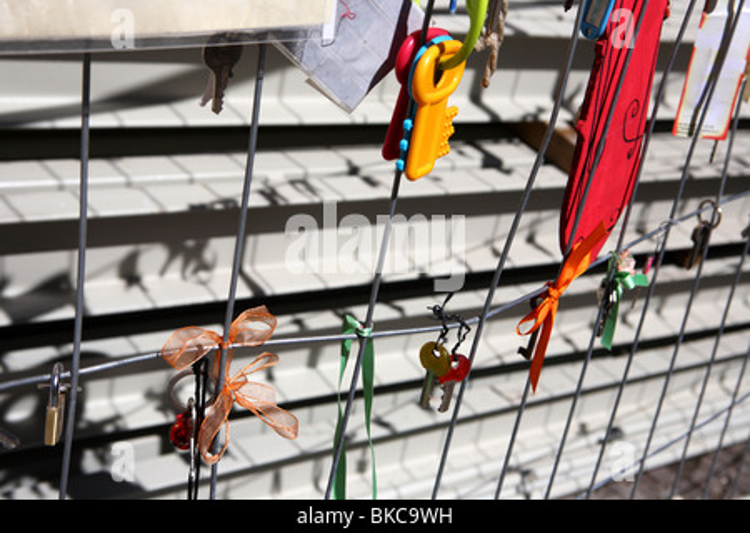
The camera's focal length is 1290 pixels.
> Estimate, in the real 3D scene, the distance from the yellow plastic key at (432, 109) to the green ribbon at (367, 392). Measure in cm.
25
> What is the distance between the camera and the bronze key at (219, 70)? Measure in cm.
81
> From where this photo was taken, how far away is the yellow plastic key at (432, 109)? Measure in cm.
86
